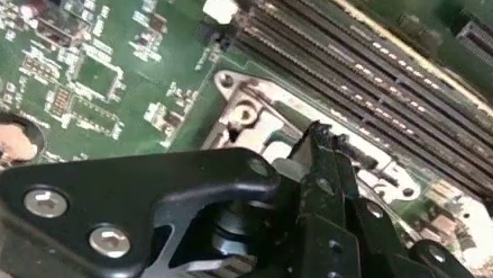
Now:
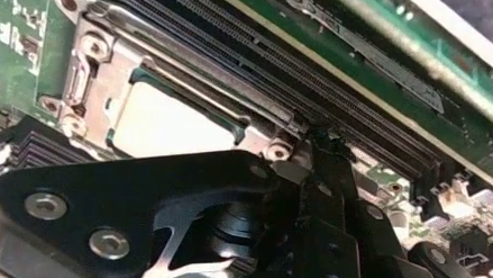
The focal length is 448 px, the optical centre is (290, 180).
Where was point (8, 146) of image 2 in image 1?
hidden
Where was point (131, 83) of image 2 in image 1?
[266, 144]
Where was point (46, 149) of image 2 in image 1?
hidden
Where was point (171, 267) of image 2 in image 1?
on the gripper
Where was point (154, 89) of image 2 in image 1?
[286, 146]
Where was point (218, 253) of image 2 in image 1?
on the gripper
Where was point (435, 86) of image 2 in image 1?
out of view
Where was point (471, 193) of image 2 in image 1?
out of view
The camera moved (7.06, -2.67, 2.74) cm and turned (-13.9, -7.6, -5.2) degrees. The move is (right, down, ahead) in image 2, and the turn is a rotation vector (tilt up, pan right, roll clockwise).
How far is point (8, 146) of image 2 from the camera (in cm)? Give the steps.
Match in image 1: hidden, so can't triangulate
Depth ≈ 18.3 cm
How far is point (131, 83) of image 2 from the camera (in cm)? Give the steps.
Match in image 1: (266, 144)
Lens distortion: small
Corrected for the turn = (266, 144) rotated by (13.9, 7.6, 5.2) degrees = (335, 31)
Parallax in x = 335 - 131 = 204 px
Pixels from centre = 335 - 290 = 45 px
Depth = (focal length × move right - pixels from centre × move ahead) / parallax = (448 × 7.06 - 45 × 2.74) / 204 = (3162.88 - 123.3) / 204 = 3039.58 / 204 = 14.9 cm
